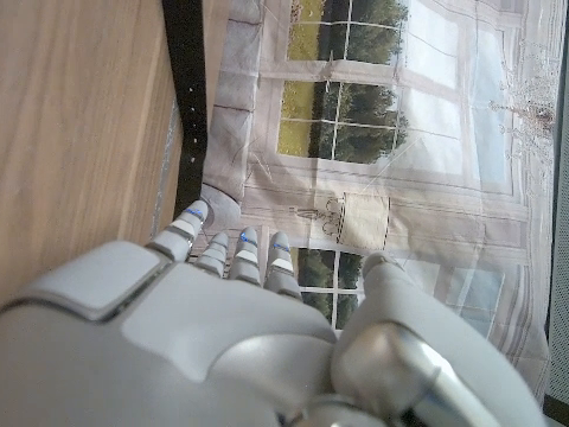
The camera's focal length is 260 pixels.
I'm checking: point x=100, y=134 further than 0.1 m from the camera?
Yep
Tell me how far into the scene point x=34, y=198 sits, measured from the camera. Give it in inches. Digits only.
4.3
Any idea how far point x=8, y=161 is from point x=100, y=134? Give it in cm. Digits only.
6.6
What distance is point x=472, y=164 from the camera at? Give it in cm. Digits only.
64.8
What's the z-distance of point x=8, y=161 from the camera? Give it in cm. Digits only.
9.5
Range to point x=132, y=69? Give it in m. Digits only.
0.185
